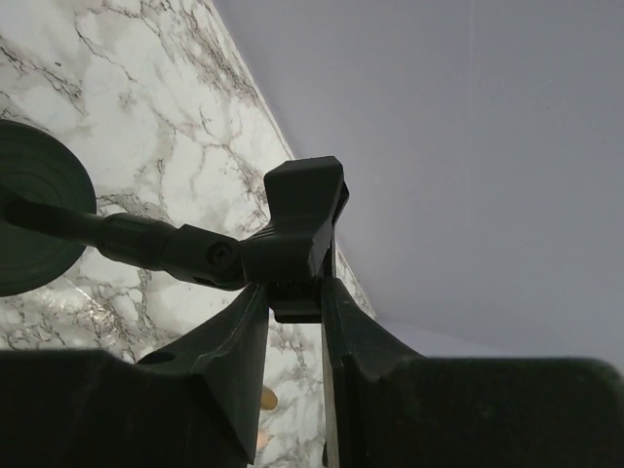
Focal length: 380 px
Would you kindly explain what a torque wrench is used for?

A torque wrench is used to tighten bolts or nuts to a specific torque.

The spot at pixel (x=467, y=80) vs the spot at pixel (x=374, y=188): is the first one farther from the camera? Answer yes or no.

no

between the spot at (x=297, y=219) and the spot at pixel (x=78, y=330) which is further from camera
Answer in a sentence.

The spot at pixel (x=78, y=330) is further away.

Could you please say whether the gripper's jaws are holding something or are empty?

The jaws appear to be closed around part of the stand's clip-like head.

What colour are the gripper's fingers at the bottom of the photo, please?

The gripper's fingers are black.

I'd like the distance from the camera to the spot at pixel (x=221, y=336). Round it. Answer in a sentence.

It's 9 centimetres away.

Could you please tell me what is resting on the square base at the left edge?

The base is round, not square.

